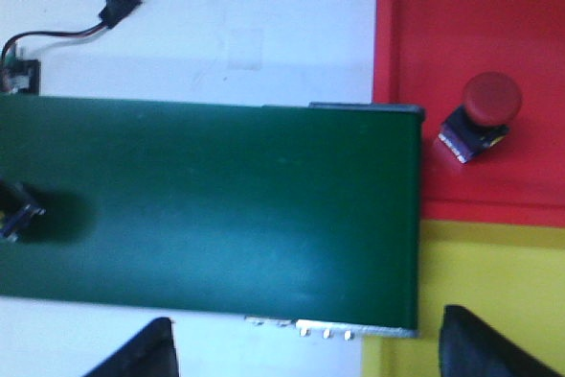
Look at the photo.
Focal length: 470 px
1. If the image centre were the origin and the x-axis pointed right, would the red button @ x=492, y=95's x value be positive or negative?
Positive
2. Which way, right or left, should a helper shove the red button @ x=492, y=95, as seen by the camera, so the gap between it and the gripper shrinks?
Left
